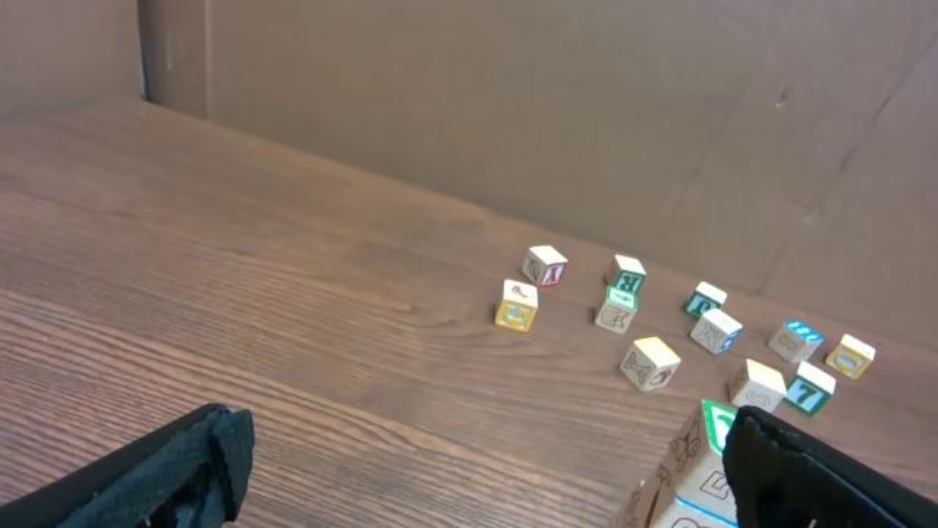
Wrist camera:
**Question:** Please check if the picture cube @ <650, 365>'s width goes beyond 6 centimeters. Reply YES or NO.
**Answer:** NO

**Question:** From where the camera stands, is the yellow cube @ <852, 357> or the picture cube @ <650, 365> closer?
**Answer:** The picture cube

